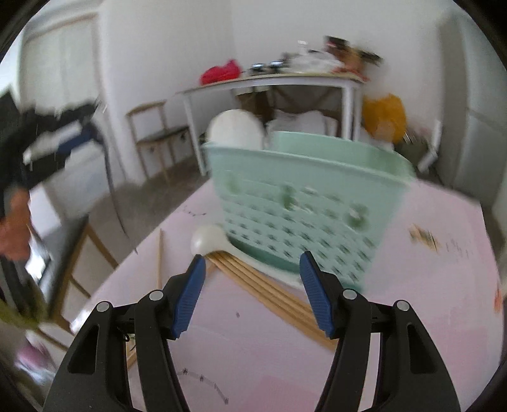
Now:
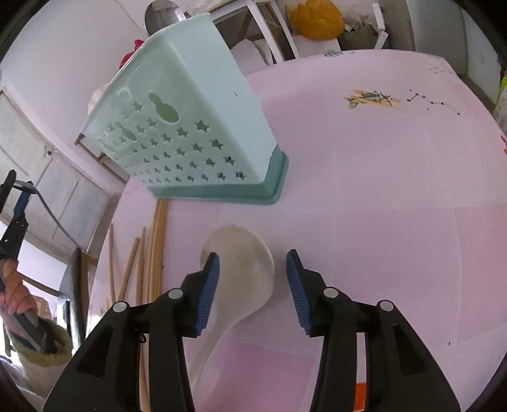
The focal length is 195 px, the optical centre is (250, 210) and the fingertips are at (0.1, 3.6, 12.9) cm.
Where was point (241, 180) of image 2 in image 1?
[351, 280]
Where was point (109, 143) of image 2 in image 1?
[240, 186]
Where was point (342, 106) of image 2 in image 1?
[405, 238]
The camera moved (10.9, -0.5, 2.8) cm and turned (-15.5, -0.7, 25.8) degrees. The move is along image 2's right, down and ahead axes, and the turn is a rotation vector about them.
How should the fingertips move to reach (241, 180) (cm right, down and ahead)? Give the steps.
Same point in image 1: (351, 280)
Lens distortion: too large to triangulate
Depth ≈ 14.0 cm
Right of the camera = (x - centre x) · depth / focal length = (241 - 250) · 14.0 / 195 = -0.6 cm
Down from the camera = (y - centre y) · depth / focal length = (180 - 210) · 14.0 / 195 = -2.2 cm
From the fingertips = (right, down, depth) - fingertips = (-0.6, -2.2, 14.0) - (0.1, 3.6, 12.9) = (-0.7, -5.8, 1.1) cm
Would closing now pinch that exact spot? no
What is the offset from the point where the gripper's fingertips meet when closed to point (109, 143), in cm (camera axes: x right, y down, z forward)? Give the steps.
Same point in image 1: (240, 186)
Lens distortion: too large to triangulate
Depth ≈ 13.5 cm
Right of the camera ≈ -12.8 cm
Down from the camera ≈ -6.1 cm
From the fingertips = (right, down, depth) - fingertips = (-12.8, -6.1, 13.5) - (0.1, 3.6, 12.9) = (-12.9, -9.7, 0.6) cm
Would closing now pinch that exact spot? no
